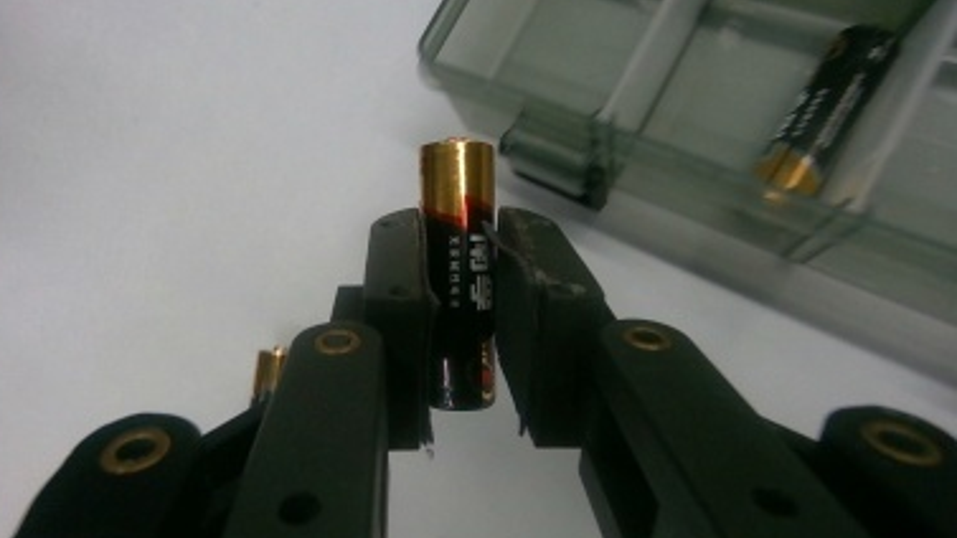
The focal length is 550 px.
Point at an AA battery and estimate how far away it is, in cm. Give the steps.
Pixel: (458, 158)
Opposite edges: (456, 140), (456, 409)
Size in the image = 409 - 140 = 269 px
Physical size ~ 5.1 cm
Depth = focal length * physical size / size in the image = 550 * 5.1 / 269 = 10.4 cm
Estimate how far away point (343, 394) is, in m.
0.064
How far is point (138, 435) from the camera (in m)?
0.062
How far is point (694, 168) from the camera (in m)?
0.110
